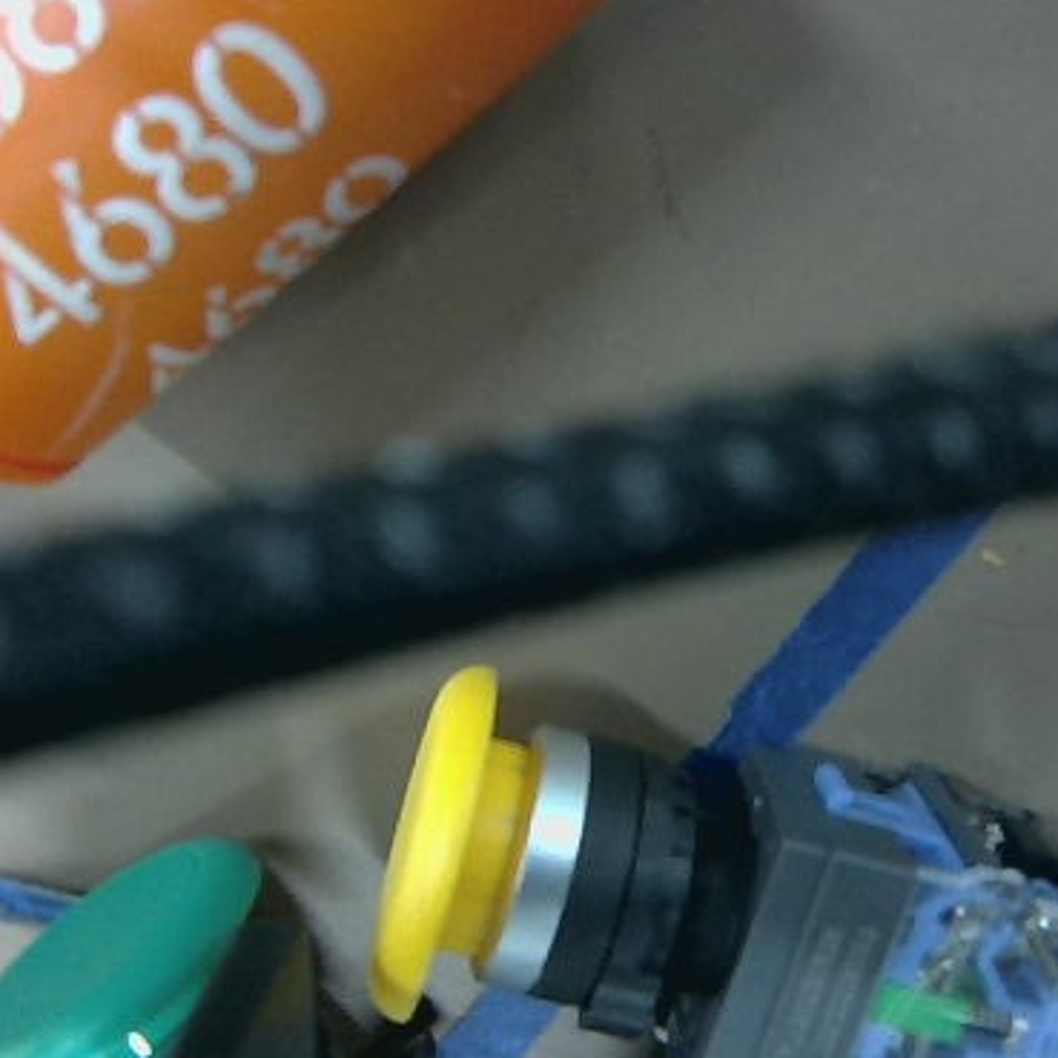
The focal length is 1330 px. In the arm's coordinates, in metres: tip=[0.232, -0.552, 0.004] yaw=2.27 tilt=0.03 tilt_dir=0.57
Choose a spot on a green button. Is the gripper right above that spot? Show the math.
Green button: pixel (87, 1013)
Spot straight below the gripper: (704, 943)
Gap right in the image: about -0.068 m
Gap up in the image: about 0.002 m
Image right, in the arm's axes = (cos(yaw), sin(yaw)) = (cos(2.27), sin(2.27)) = (-0.644, 0.765)
Image up, in the arm's axes = (-sin(yaw), cos(yaw)) = (-0.765, -0.644)
Move = gap right * image right + gap up * image up = -0.068 * (-0.644, 0.765) + 0.002 * (-0.765, -0.644) = (0.042, -0.053) m
Target = tip + move = (0.232, -0.552) + (0.042, -0.053) = (0.274, -0.605) m
Length of the move = sqrt(0.042^2 + (-0.053)^2) = 0.068 m
Lined up (within 0.02 m)? 0.068 >= 0.02, so no
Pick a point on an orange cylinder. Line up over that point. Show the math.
Orange cylinder: pixel (196, 10)
Spot straight below the gripper: (704, 943)
Gap right in the image: about -0.044 m
Gap up in the image: about 0.102 m
Image right, in the arm's axes = (cos(yaw), sin(yaw)) = (cos(2.27), sin(2.27)) = (-0.644, 0.765)
Image up, in the arm's axes = (-sin(yaw), cos(yaw)) = (-0.765, -0.644)
Move = gap right * image right + gap up * image up = -0.044 * (-0.644, 0.765) + 0.102 * (-0.765, -0.644) = (-0.050, -0.099) m
Target = tip + move = (0.232, -0.552) + (-0.050, -0.099) = (0.182, -0.651) m
Length of the move = sqrt((-0.050)^2 + (-0.099)^2) = 0.111 m
Lined up before the move (within 0.02 m)? 0.111 >= 0.02, so no
